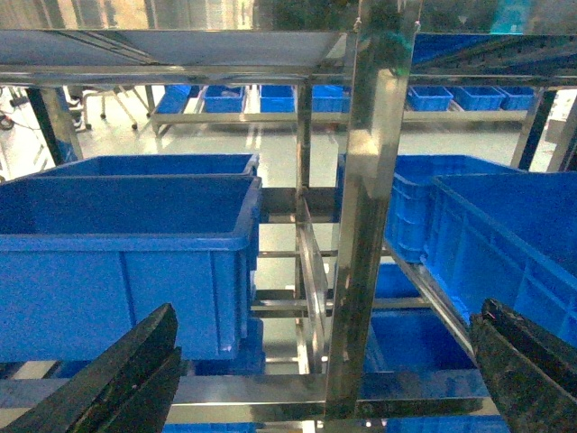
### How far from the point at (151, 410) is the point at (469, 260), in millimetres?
521 millimetres

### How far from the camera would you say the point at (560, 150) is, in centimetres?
100.1 centimetres

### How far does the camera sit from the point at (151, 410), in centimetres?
8.6 centimetres

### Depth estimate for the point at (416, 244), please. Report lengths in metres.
0.713 metres

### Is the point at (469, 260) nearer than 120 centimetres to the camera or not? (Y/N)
Y

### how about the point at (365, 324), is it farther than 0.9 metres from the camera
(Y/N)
N

